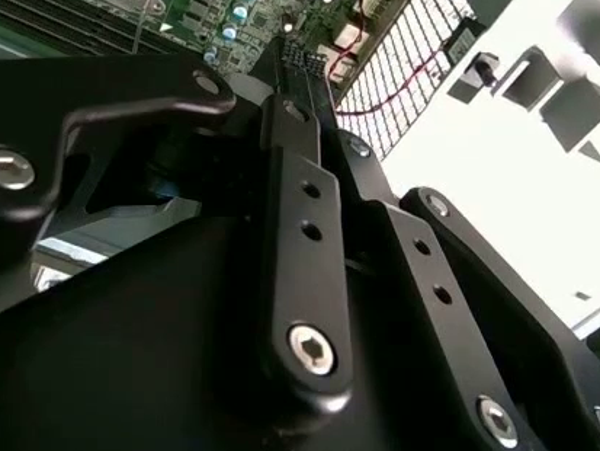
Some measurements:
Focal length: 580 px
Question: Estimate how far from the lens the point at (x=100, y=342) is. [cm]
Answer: 6.5 centimeters

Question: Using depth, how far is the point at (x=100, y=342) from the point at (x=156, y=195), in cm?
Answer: 5.0 centimeters

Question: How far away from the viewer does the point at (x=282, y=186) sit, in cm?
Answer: 9.3 centimeters

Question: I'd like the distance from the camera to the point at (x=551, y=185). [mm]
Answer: 457 millimeters

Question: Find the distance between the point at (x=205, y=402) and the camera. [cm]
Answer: 6.7 centimeters

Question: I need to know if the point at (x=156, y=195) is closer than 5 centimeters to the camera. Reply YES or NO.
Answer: NO

